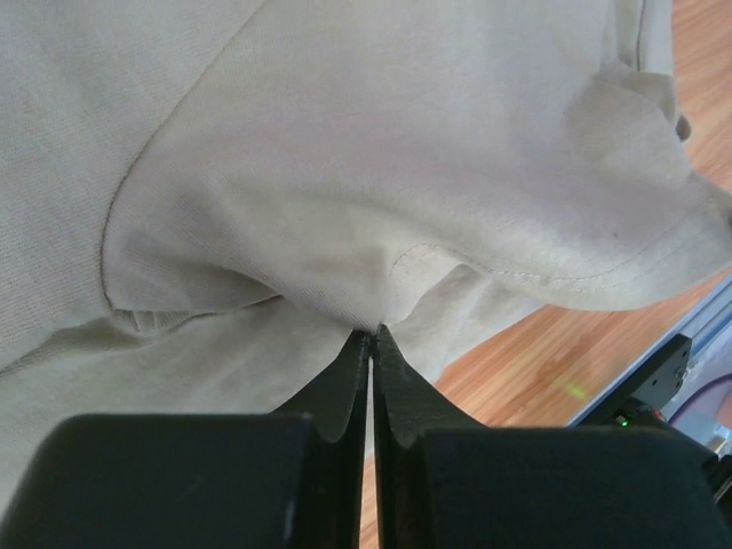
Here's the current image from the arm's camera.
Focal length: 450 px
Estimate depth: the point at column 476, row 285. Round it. 18 cm
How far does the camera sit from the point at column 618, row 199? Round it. 15 cm
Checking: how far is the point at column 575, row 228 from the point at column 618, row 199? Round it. 3 cm
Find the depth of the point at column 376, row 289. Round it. 14 cm
